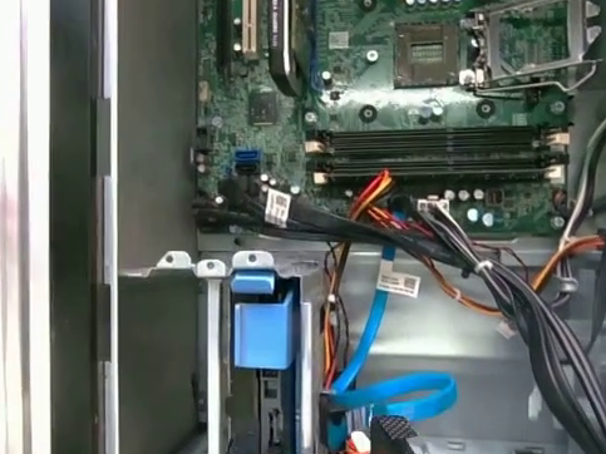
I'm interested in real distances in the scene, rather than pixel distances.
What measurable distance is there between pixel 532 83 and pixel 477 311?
15.0 centimetres

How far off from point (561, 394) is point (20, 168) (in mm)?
405

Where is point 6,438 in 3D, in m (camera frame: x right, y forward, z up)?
(-0.244, 0.392, -0.174)

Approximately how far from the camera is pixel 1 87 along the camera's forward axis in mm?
401

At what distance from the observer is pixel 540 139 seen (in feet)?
1.022

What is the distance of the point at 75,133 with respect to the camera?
19.8 centimetres

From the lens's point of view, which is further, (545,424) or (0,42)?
(0,42)

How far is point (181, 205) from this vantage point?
0.316m

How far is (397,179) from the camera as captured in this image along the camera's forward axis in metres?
0.322

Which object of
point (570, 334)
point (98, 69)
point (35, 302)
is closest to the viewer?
point (98, 69)

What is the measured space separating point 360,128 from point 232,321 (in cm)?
18.2

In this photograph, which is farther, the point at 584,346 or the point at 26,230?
the point at 26,230

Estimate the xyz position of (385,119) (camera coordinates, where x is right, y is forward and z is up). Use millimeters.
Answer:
(55, 336, 71)

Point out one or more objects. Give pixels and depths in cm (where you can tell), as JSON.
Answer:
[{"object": "carrier", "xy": [264, 329], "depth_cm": 20.1}, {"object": "blue flat cable", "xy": [397, 395]}]

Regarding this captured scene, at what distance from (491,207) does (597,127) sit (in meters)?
0.085

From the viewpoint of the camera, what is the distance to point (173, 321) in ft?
1.027

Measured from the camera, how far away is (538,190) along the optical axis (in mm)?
320

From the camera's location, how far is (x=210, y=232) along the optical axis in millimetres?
352
